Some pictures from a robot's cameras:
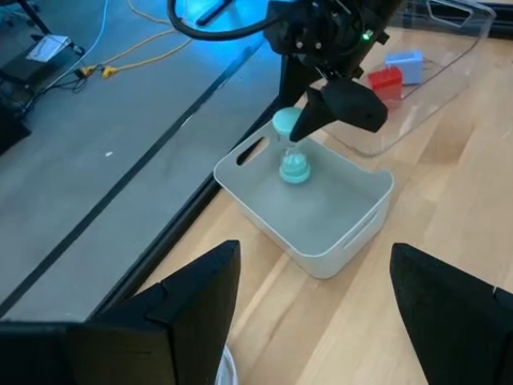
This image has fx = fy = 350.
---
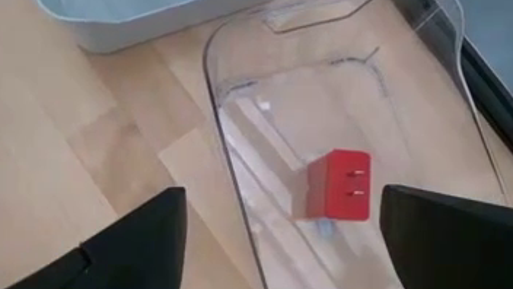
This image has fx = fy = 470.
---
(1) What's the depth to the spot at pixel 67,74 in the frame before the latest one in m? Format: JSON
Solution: {"value_m": 2.80}
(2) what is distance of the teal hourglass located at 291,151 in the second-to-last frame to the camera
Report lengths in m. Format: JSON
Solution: {"value_m": 0.47}
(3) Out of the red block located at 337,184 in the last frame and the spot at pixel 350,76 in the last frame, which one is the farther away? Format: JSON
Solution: {"value": "spot at pixel 350,76 in the last frame"}
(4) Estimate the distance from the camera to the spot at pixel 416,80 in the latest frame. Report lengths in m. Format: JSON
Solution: {"value_m": 0.40}
